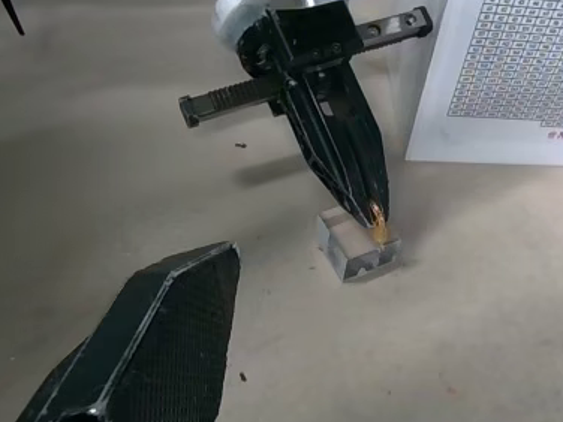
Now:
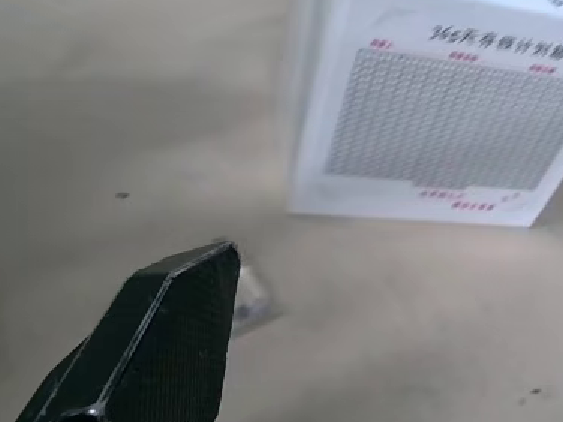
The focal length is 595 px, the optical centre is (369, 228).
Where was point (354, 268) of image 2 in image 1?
[478, 216]
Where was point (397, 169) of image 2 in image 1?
[524, 109]
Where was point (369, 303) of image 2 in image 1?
[497, 252]
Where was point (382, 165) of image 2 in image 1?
[508, 105]
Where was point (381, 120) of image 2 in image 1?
[509, 55]
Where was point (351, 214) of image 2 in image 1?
[471, 159]
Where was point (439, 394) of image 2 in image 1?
out of view
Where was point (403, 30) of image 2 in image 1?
out of view
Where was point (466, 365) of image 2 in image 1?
out of view
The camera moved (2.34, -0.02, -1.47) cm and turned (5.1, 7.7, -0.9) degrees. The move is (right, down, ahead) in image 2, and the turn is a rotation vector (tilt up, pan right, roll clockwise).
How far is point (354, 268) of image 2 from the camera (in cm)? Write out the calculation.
In image 1: (478, 216)
Lens distortion: small
With the camera's turn undone = (478, 216) rotated by (-5.1, -7.7, 0.9) degrees = (397, 270)
Parallax in x = 397 - 354 = 43 px
Pixels from centre = 397 - 369 = 28 px
Depth = (focal length * move right - pixels from centre * move ahead) / parallax = (595 * 2.34 - 28 * (-1.47)) / 43 = (1392.3 - (-41.16)) / 43 = 1433.46 / 43 = 33.3 cm
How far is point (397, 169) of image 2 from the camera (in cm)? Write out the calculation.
In image 1: (524, 109)
Lens distortion: small
With the camera's turn undone = (524, 109) rotated by (-5.1, -7.7, 0.9) degrees = (441, 167)
Parallax in x = 441 - 397 = 44 px
Pixels from centre = 441 - 369 = 72 px
Depth = (focal length * move right - pixels from centre * move ahead) / parallax = (595 * 2.34 - 72 * (-1.47)) / 44 = (1392.3 - (-105.84)) / 44 = 1498.14 / 44 = 34.0 cm
